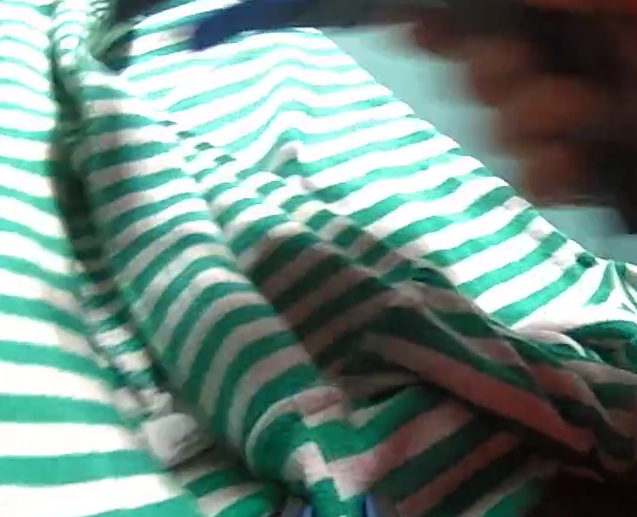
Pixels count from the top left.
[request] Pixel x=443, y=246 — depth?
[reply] Around 0.287 m
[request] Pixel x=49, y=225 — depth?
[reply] Around 0.210 m
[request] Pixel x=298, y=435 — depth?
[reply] Around 0.159 m
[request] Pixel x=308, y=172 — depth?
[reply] Around 0.300 m
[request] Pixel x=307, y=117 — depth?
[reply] Around 0.327 m
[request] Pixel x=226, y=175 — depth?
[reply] Around 0.258 m
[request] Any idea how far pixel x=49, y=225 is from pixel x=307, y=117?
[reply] Around 0.158 m
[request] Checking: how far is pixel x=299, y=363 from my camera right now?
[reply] Around 0.173 m
